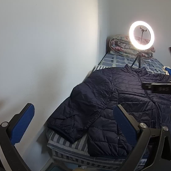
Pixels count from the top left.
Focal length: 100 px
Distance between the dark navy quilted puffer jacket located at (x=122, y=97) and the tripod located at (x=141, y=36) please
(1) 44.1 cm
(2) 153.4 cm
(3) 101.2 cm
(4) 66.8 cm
4

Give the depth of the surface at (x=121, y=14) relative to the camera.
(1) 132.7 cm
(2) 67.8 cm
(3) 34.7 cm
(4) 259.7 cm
1

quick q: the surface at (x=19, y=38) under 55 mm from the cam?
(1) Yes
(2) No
2

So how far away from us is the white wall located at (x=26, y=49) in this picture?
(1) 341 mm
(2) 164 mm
2

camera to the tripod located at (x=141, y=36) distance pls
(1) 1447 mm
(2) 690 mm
2

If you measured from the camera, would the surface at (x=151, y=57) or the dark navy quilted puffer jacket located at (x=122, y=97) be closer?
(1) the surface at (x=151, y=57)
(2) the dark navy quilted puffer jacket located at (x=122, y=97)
2

